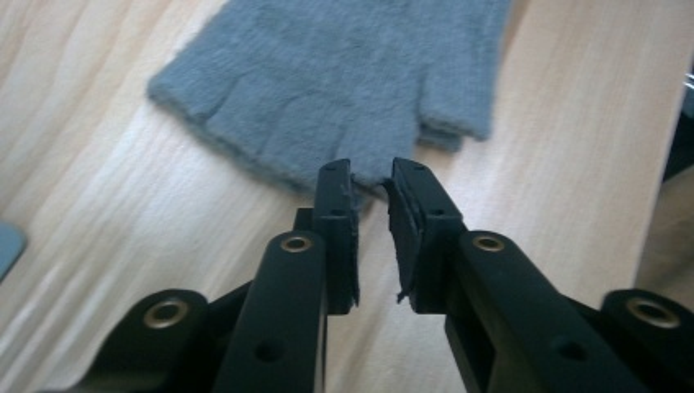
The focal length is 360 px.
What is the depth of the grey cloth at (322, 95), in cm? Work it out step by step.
True span ≈ 13.8 cm
Edges: (149, 95), (491, 95)
Apparent span = 491 - 149 = 342 px
Depth = focal length × true span / apparent span = 360 × 13.8 / 342 = 14.5 cm
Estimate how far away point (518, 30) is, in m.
0.16
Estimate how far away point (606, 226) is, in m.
0.14
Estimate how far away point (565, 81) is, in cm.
15.7
